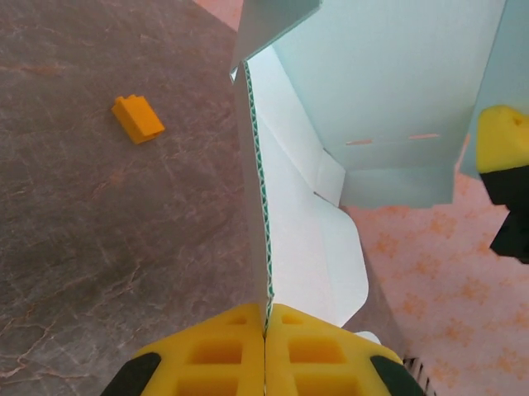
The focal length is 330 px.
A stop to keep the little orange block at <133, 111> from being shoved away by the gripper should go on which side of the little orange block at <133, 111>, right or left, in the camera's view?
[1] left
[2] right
1

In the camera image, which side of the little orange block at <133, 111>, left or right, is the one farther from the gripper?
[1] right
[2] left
2

